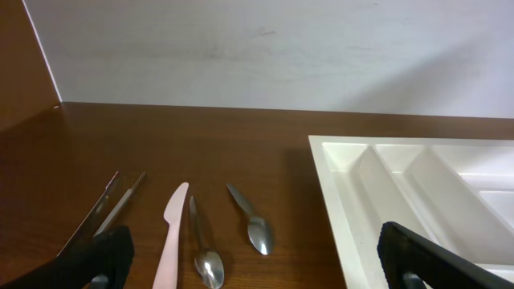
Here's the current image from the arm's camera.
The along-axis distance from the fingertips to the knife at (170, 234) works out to 6.1 inches.
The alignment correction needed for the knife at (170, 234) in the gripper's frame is 4.0 inches to the left and 6.0 inches down.
